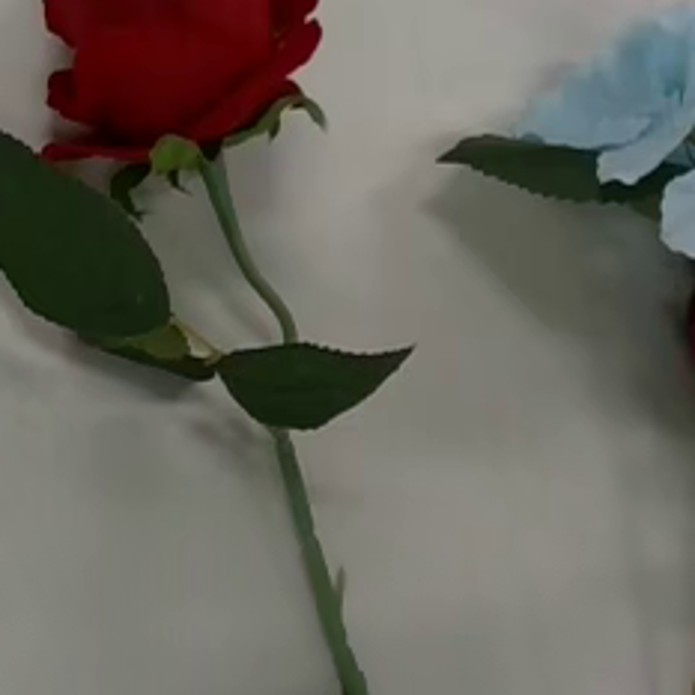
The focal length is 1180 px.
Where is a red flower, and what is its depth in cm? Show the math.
Location: (204, 28)
Endpoints: (64, 39), (320, 33)
Apparent size = √((320 - 64)² + (39 - 33)²) = 256 px
Real size ≈ 7.2 cm
Depth = focal length × real size / apparent size = 1180 × 7.2 / 256 = 33.2 cm
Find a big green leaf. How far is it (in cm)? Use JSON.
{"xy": [70, 255], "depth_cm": 31.1}
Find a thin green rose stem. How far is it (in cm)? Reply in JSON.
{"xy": [326, 598], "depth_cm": 35.0}
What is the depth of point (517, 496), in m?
0.399
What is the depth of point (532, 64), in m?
0.466
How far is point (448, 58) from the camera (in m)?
0.444
